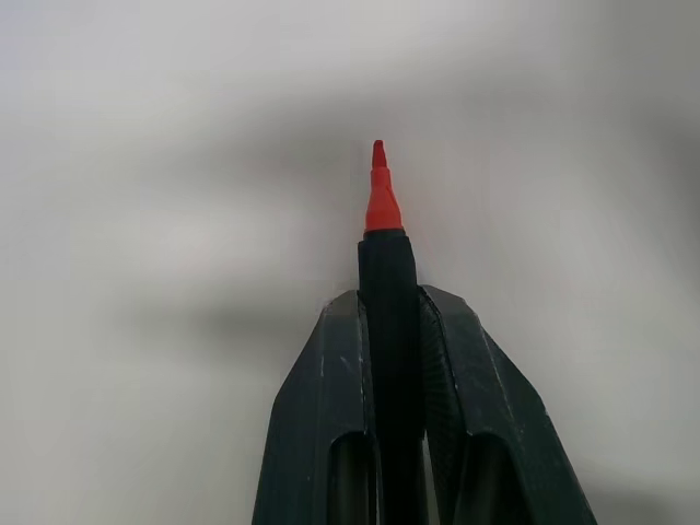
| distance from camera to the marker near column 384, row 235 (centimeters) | 9.6 |
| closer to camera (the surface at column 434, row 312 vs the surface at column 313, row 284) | surface at column 434, row 312 |
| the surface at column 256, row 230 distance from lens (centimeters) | 12.0 |
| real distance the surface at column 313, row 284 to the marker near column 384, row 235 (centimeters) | 2.4 |
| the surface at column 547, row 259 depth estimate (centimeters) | 10.1 |
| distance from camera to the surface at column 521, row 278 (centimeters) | 10.0 |
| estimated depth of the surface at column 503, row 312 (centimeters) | 9.7 |
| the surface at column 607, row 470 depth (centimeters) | 8.4 |
